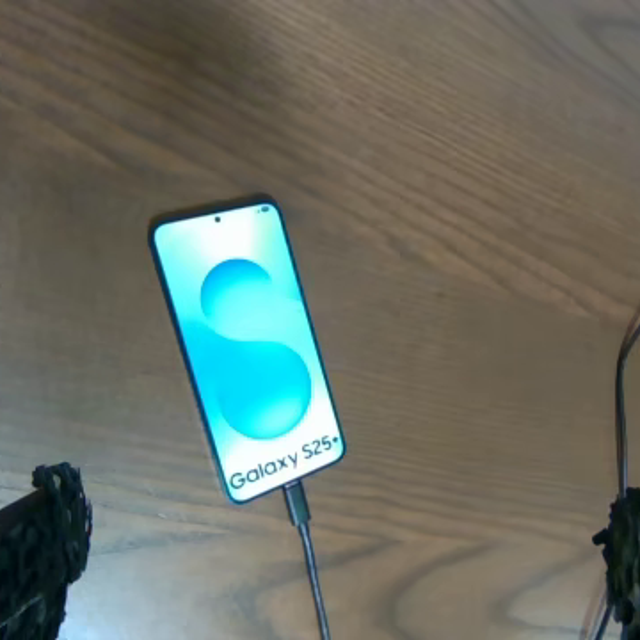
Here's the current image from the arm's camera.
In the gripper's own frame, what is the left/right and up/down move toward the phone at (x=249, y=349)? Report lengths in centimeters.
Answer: Move the gripper 5 cm left and 8 cm down.
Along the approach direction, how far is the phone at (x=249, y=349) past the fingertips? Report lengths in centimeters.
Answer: The phone at (x=249, y=349): 21 cm.
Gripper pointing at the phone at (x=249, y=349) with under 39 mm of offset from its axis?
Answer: no
